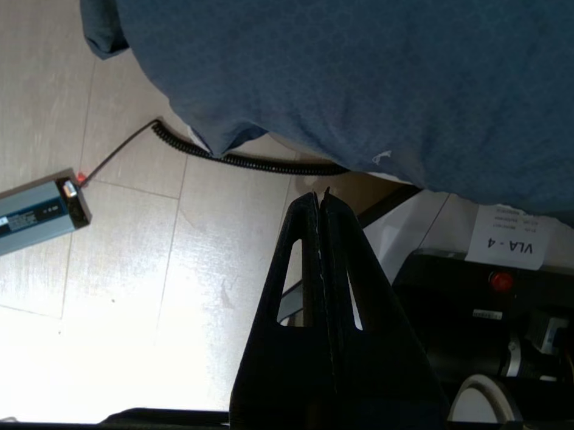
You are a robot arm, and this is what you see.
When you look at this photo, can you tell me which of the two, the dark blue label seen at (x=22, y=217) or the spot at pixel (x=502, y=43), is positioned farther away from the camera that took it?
The dark blue label seen at (x=22, y=217).
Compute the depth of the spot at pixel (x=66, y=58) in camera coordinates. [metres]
0.679 m.
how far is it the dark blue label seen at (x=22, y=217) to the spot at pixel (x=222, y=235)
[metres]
0.382 m.
